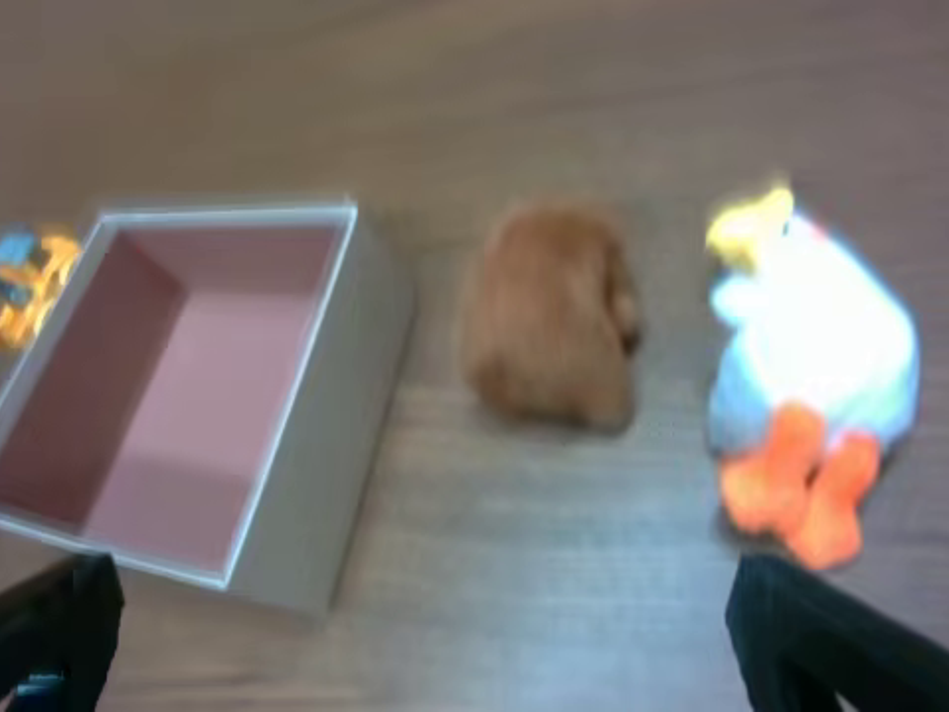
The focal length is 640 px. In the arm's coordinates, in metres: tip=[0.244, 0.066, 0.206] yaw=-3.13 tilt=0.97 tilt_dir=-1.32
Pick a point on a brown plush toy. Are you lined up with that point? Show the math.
Brown plush toy: pixel (550, 315)
Going straight down, the gripper lands at: (579, 664)
Error right in the image ~ 0.010 m (as if seen from straight overhead; perspective puts the point's pixel left of the landing spot)
Error up in the image ~ 0.136 m
Image right, in the arm's axes = (cos(yaw), sin(yaw)) = (cos(-3.13), sin(-3.13)) = (-1.000, -0.012)
Image up, in the arm's axes = (-sin(yaw), cos(yaw)) = (0.012, -1.000)
Move = error right * image right + error up * image up = 0.010 * (-1.000, -0.012) + 0.136 * (0.012, -1.000) = (-0.008, -0.136) m
Target = tip + move = (0.244, 0.066) + (-0.008, -0.136) = (0.236, -0.070) m
Distance to move = sqrt((-0.008)**2 + (-0.136)**2) = 0.136 m
Lined up (within 0.02 m)? 0.136 >= 0.02, so no
